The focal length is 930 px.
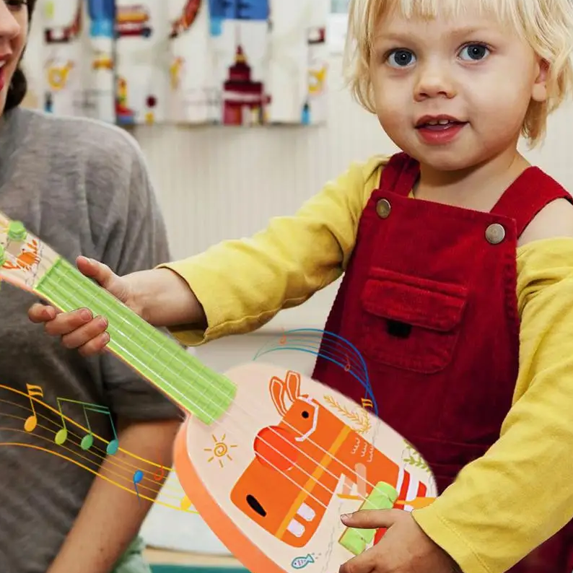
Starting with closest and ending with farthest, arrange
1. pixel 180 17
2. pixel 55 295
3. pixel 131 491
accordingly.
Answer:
pixel 55 295 → pixel 131 491 → pixel 180 17

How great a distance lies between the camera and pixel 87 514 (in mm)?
762

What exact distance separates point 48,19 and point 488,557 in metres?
1.78

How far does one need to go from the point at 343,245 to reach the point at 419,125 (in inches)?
4.3

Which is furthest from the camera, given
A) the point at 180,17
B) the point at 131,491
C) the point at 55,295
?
the point at 180,17

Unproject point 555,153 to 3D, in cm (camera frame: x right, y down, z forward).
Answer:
(61, -30, 213)

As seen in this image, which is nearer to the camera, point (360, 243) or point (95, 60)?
point (360, 243)

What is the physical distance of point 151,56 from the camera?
2.07 meters

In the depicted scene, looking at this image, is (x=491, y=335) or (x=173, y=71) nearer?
(x=491, y=335)

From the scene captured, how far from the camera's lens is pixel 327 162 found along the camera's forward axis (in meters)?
2.13

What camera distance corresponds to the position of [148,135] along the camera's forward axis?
214 centimetres

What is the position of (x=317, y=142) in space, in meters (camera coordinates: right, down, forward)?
(0.07, -0.33, 2.13)

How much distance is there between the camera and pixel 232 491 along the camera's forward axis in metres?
0.52

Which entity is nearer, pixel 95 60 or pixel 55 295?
pixel 55 295

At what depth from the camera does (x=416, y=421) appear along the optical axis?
0.57 meters

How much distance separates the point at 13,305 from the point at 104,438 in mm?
144

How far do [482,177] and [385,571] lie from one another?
0.83 ft

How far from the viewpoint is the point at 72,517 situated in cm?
79

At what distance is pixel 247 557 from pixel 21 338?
0.97 ft

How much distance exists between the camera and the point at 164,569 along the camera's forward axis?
141cm

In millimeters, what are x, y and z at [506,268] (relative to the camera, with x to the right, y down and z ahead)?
(130, -11, 556)

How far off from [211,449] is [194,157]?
1651 mm

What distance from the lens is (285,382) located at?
569 millimetres
